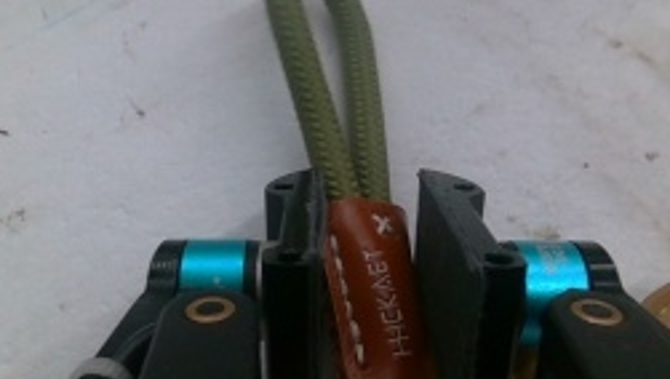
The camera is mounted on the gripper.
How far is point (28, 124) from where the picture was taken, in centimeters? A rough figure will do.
Around 13 cm.
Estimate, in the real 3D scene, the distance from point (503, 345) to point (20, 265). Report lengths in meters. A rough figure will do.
Around 0.09 m.
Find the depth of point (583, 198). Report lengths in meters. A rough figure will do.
Around 0.12 m.
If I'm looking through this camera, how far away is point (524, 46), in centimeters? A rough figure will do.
Around 14 cm.
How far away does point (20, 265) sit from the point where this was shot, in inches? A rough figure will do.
Around 4 in.
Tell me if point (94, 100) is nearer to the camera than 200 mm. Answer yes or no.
Yes.
